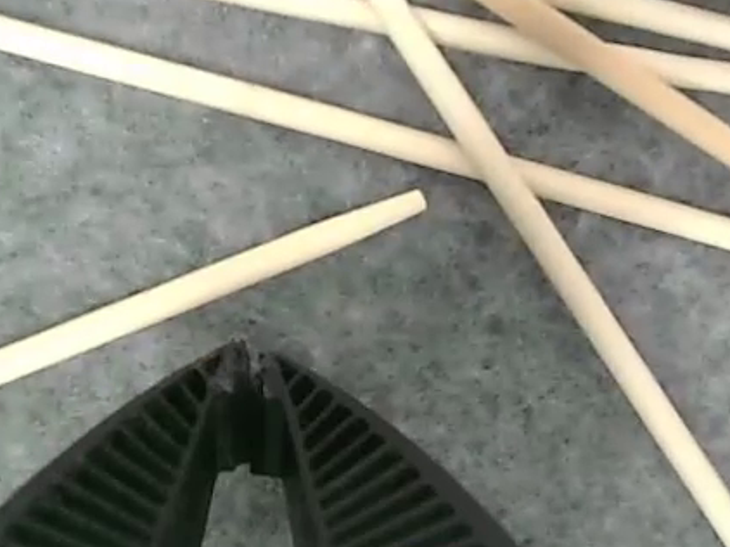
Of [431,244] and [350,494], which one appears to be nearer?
[350,494]

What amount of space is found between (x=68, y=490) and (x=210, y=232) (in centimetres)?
5.7

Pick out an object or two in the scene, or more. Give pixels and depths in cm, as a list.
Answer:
- slanting chopstick [90, 322]: 13.1 cm

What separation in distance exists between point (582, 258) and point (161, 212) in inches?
3.07

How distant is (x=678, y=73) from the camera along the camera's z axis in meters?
0.15

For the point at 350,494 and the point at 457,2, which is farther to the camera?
the point at 457,2

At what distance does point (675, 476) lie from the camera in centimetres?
15.4

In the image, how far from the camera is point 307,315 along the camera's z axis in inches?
5.57

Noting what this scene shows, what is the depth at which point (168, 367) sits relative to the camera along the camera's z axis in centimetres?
13.7

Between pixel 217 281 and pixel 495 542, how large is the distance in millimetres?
66

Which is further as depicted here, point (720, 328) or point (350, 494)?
point (720, 328)

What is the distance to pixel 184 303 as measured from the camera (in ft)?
0.44

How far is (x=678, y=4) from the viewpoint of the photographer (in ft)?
0.51

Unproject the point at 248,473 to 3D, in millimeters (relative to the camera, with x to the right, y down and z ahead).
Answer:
(-21, 35, 139)

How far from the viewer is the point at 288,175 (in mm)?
141

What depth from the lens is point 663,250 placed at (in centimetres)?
15.4

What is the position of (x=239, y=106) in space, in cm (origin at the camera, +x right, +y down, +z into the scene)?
(-2.2, -3.0, 13.8)

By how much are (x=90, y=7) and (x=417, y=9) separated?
0.195 ft
